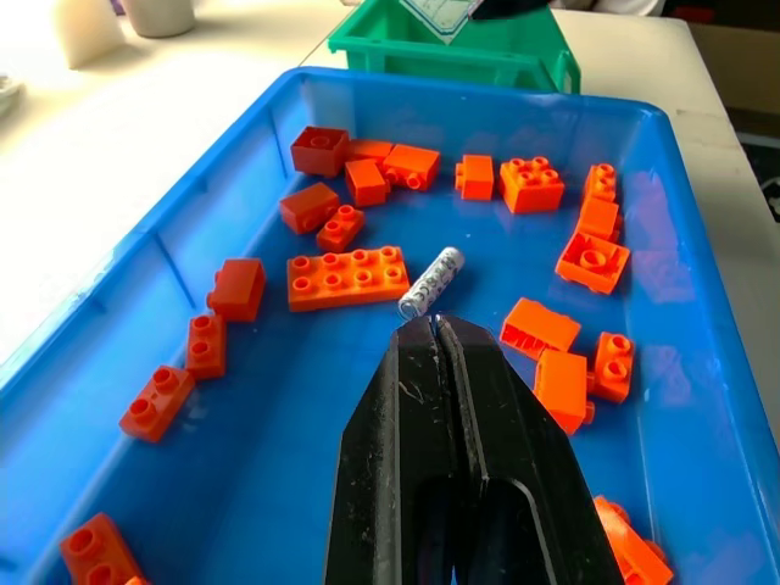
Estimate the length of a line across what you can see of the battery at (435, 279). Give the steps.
Physical size: about 4.5 cm
Edges: (402, 317), (460, 251)
Size in the image = sqrt((460 - 402)^2 + (317 - 251)^2) = 88 px
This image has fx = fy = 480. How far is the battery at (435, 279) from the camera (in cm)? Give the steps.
Distance from the camera = focal length * physical size / size in the image = 480 * 4.5 / 88 = 24.5 cm
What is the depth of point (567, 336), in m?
0.20
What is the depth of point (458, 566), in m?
0.06
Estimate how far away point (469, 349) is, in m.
0.07
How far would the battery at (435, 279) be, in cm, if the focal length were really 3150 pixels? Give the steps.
Distance from the camera = focal length * physical size / size in the image = 3150 * 4.5 / 88 = 161.1 cm
